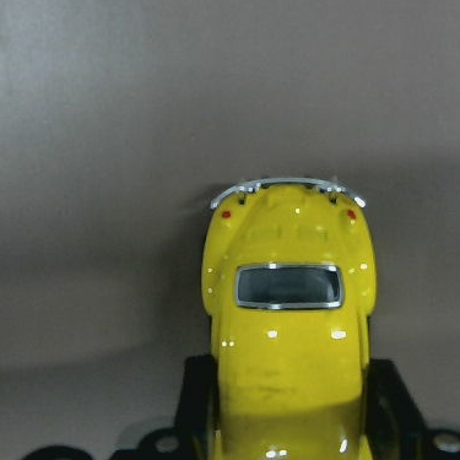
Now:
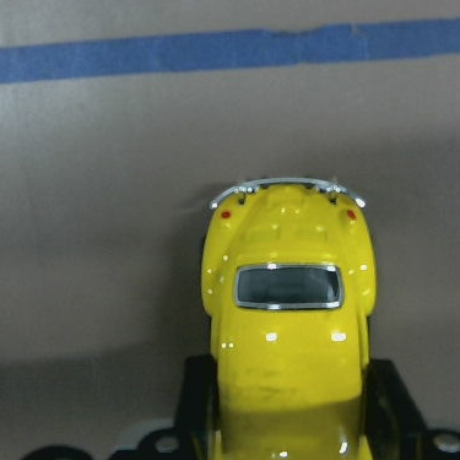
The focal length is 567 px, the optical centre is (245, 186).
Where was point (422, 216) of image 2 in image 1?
[412, 41]
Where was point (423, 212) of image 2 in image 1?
[413, 37]
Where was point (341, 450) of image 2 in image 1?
moved
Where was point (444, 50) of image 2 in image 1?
out of view
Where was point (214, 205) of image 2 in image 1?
moved
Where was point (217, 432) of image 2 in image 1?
on the gripper
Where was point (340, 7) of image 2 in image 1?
out of view
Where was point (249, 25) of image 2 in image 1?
out of view
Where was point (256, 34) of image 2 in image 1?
out of view
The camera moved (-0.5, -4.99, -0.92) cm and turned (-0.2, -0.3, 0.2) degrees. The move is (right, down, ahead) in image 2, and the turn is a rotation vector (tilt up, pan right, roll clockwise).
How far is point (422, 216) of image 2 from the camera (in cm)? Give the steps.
In image 1: (412, 41)
Lens distortion: small
Without the rotation = (412, 41) rotated by (0.2, 0.3, -0.2) degrees = (415, 38)
Shift in y = 38 - 216 = -178 px
Pixels from centre = 38 - 186 = -148 px
Depth = (focal length * move down - pixels from centre * move ahead) / shift = (567 * (-4.99) - (-148) * (-0.92)) / (-178) = (-2829.33 - 136.16) / (-178) = -2965.49 / (-178) = 16.7 cm
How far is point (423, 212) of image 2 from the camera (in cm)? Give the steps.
In image 1: (413, 37)
Lens distortion: small
Without the rotation = (413, 37) rotated by (0.2, 0.3, -0.2) degrees = (416, 34)
Shift in y = 34 - 212 = -178 px
Pixels from centre = 34 - 186 = -152 px
Depth = (focal length * move down - pixels from centre * move ahead) / shift = (567 * (-4.99) - (-152) * (-0.92)) / (-178) = (-2829.33 - 139.84) / (-178) = -2969.17 / (-178) = 16.7 cm
